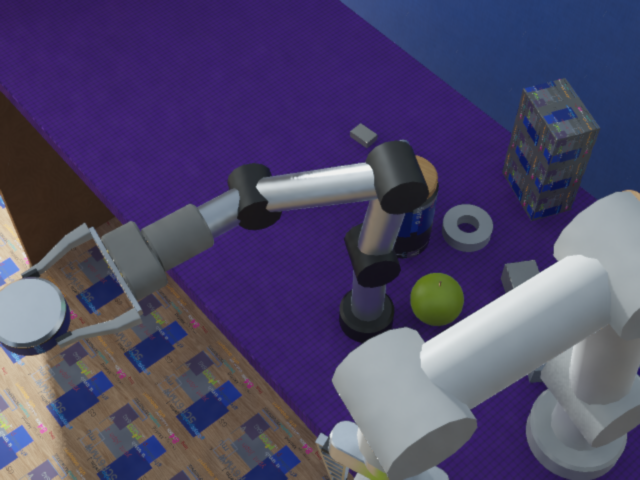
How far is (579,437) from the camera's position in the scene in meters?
1.112

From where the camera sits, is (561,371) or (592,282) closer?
(592,282)

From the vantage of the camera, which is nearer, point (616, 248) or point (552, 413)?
point (616, 248)

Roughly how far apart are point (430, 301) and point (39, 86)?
2.420 feet

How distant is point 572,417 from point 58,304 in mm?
587

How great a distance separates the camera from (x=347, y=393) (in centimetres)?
81.7

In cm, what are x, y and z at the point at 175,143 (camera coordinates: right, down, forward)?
(-22.1, -14.7, 146.2)

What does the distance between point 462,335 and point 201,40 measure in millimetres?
944

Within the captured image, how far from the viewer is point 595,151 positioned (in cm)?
186.2

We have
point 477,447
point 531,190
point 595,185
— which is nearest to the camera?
point 477,447

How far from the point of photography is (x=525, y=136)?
1323 millimetres

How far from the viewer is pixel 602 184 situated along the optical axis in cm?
189.8

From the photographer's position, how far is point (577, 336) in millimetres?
810

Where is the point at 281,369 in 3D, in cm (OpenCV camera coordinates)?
(-5.0, 16.7, 123.6)

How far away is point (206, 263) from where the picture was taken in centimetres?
133.2

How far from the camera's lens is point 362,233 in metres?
1.113

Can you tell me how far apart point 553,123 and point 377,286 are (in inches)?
12.98
